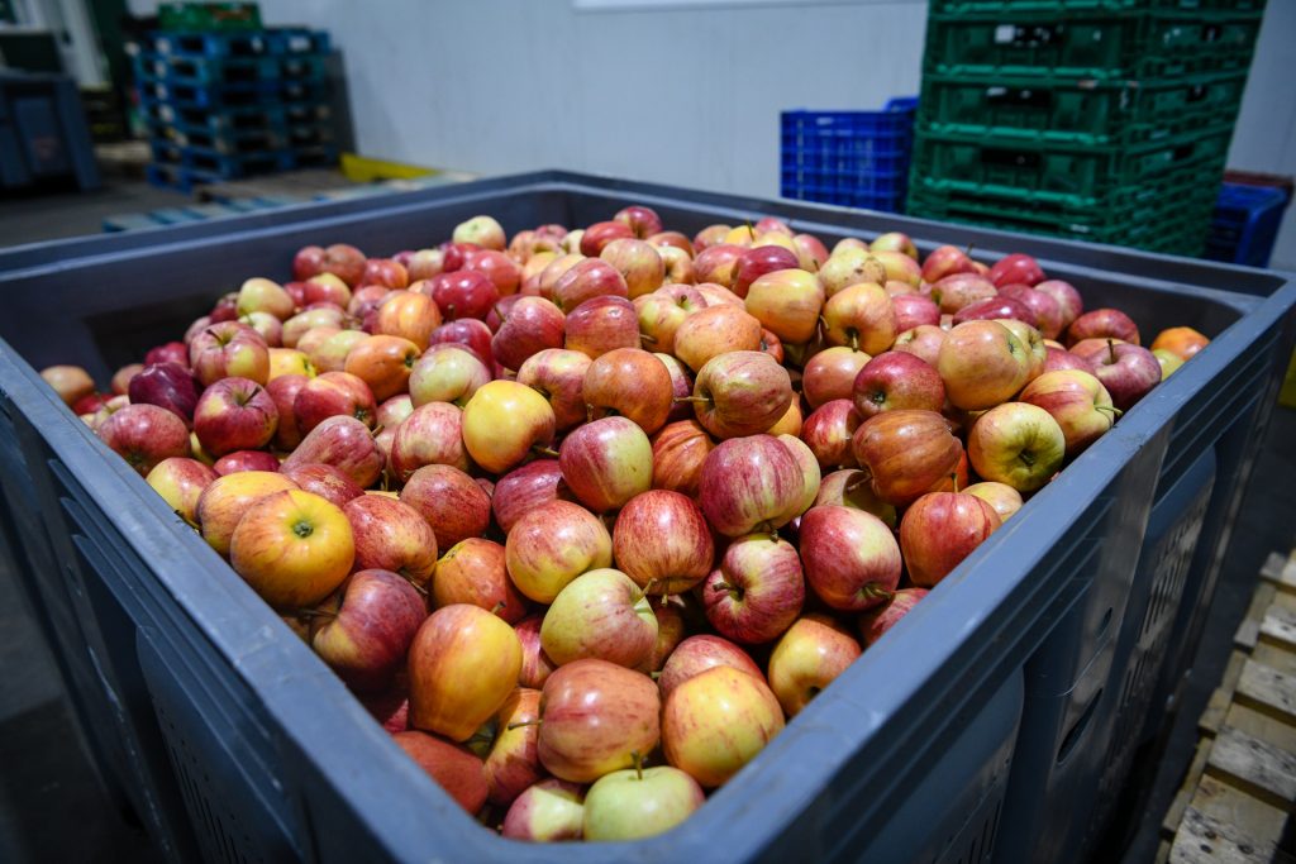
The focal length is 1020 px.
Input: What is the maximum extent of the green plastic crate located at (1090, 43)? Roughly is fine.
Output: Roughly 2 feet.
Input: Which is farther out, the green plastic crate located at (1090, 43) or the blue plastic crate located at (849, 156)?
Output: The blue plastic crate.
